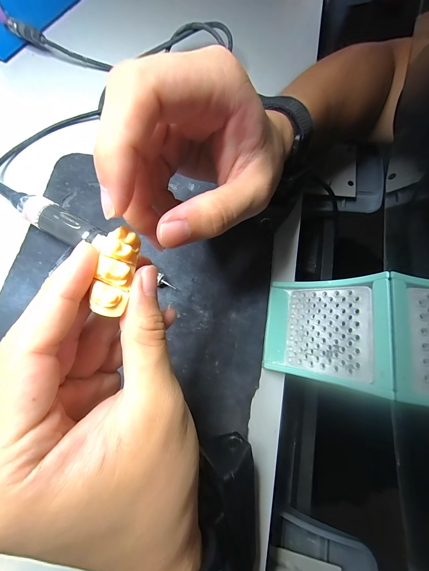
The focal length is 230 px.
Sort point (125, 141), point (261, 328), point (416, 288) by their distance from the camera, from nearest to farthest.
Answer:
point (125, 141), point (416, 288), point (261, 328)

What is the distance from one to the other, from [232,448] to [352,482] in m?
0.42

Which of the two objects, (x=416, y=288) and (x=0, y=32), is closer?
(x=416, y=288)

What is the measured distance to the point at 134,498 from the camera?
0.09 meters

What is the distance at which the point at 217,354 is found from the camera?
0.665ft

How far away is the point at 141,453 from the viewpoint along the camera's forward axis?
0.09 metres

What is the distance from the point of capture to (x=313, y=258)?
0.35 meters

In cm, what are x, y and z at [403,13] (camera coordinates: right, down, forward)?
(41.0, -59.2, 47.8)

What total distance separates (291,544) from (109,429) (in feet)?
0.95

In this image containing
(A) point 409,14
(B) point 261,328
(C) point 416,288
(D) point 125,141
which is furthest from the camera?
(A) point 409,14

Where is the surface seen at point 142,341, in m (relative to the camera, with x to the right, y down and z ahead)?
(-0.030, 0.023, 0.098)

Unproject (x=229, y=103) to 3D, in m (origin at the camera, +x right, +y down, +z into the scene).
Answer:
(0.006, -0.076, 0.093)

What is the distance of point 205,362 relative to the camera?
7.91 inches

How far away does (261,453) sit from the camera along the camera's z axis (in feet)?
0.63

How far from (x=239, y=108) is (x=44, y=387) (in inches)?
5.12

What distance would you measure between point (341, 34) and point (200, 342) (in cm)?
72.4

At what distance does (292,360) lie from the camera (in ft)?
0.64

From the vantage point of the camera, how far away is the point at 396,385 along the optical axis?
135 mm

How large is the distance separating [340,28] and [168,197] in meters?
0.66

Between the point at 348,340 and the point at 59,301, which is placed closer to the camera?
the point at 59,301

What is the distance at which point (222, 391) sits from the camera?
0.20m

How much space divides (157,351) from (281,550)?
269mm

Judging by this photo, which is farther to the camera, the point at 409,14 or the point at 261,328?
the point at 409,14
